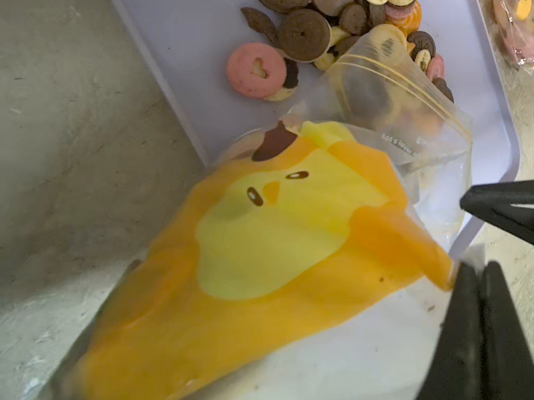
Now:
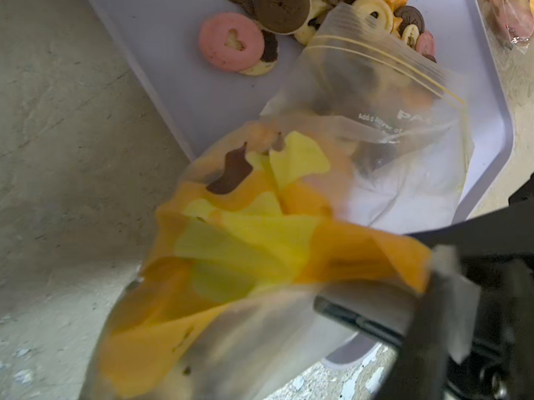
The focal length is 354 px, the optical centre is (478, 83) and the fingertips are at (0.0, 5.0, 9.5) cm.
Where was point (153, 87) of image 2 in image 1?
[184, 114]
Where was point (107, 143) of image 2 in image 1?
[141, 168]
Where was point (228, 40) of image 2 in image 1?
[254, 69]
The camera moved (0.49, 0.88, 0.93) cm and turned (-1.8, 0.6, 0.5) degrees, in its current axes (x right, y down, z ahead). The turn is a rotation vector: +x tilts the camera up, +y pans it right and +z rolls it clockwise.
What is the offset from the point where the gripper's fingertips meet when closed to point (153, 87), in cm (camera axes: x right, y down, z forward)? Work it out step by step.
Same point in image 1: (184, 114)
Lens distortion: small
Without the rotation = (184, 114) rotated by (1.8, -0.6, -0.5) degrees = (179, 106)
Shift in x = 179 - 153 = 26 px
Pixels from centre = 179 - 478 = -299 px
Depth = (focal length × move right - pixels from centre × move ahead) / shift = (354 × 0.49 - (-299) × 0.93) / 26 = (173.46 - (-278.07)) / 26 = 451.53 / 26 = 17.4 cm
Right of the camera = (x - centre x) × depth / focal length = (153 - 478) × 17.4 / 354 = -16.0 cm
Down from the camera = (y - centre y) × depth / focal length = (87 - 83) × 17.4 / 354 = 0.2 cm
From the fingertips = (right, down, depth) - fingertips = (-16.0, 0.2, 17.4) - (0.0, 5.0, 9.5) = (-16.0, -4.8, 7.9) cm
Between the fingers? no
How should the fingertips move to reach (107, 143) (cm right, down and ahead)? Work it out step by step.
Same point in image 1: (141, 168)
Lens distortion: small
Without the rotation = (141, 168) rotated by (1.8, -0.6, -0.5) degrees = (137, 160)
Shift in x = 137 - 107 = 30 px
Pixels from centre = 137 - 478 = -341 px
Depth = (focal length × move right - pixels from centre × move ahead) / shift = (354 × 0.49 - (-341) × 0.93) / 30 = (173.46 - (-317.13)) / 30 = 490.59 / 30 = 16.4 cm
Right of the camera ≈ -17.2 cm
Down from the camera ≈ 2.6 cm
From the fingertips = (right, down, depth) - fingertips = (-17.2, 2.6, 16.4) - (0.0, 5.0, 9.5) = (-17.2, -2.4, 6.9) cm
Between the fingers? no
